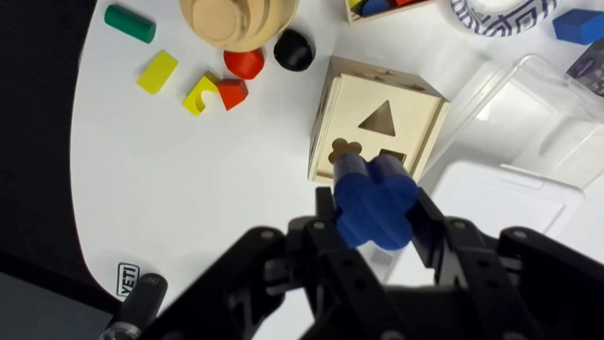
Query: Quick check: how far is the dark blue clover-shaped block near (x=375, y=203) from the shape sorter box near (x=410, y=106) (millimetres)? Digits only.
Result: 288
Query: Q: distance between the point at (x=192, y=51) and the point at (x=7, y=71) (millimetres)? Digits only.
Result: 1227
Query: What is the true 3D distance from the point at (x=29, y=132) to the point at (x=179, y=267) (millimetres)? Digits only.
Result: 1147
Query: So how far away from us is the point at (x=385, y=239) in this picture (millimetres)? Digits only.
Result: 156
Query: I need to know: is the shape sorter box near (x=410, y=106) nearer the camera than the dark blue clover-shaped block near (x=375, y=203) is? Return a boolean.
Result: False
Query: Compute the depth of the point at (x=192, y=257) in camera coordinates. Report lengths in millimetres. Digits only.
Result: 705
